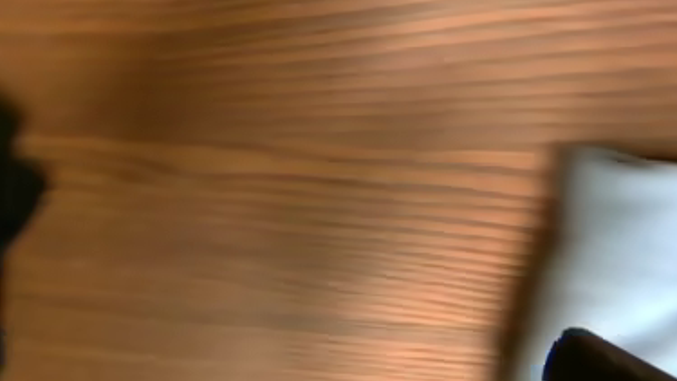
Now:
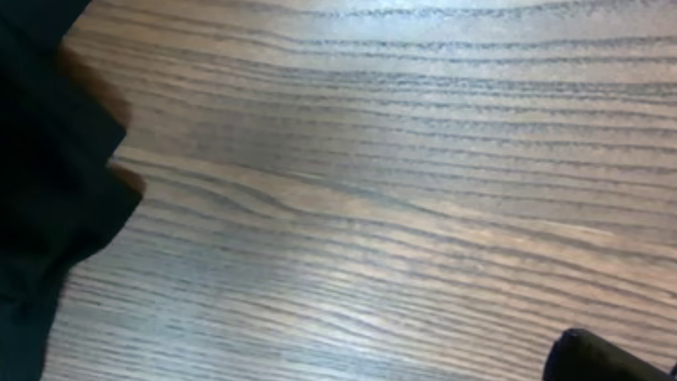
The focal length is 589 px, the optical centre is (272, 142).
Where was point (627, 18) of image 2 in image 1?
out of view
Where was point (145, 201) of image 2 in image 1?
[49, 186]
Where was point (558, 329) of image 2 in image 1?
[496, 264]
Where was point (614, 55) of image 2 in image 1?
out of view
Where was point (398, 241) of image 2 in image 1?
[304, 192]
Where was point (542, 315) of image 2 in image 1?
[475, 251]
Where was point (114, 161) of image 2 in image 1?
[19, 152]
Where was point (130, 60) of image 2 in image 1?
[11, 53]
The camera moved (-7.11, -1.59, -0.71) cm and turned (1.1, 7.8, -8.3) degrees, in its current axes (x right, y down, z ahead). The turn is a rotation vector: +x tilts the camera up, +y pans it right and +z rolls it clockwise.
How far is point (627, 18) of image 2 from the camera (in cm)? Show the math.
Match in image 1: out of view, so can't triangulate
Depth by eye: about 21.1 cm
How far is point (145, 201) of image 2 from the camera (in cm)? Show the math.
Match in image 1: (49, 186)
Lens distortion: small
With the camera's turn undone = (49, 186) rotated by (-1.1, -7.8, 8.3) degrees = (-54, 160)
Disparity in x = -54 - 145 = -199 px
Pixels from centre = -54 - 272 = -326 px
Depth = (focal length * move right - pixels from centre * move ahead) / disparity = (589 * (-7.11) - (-326) * (-0.71)) / (-199) = (-4187.79 - 231.46) / (-199) = -4419.25 / (-199) = 22.2 cm
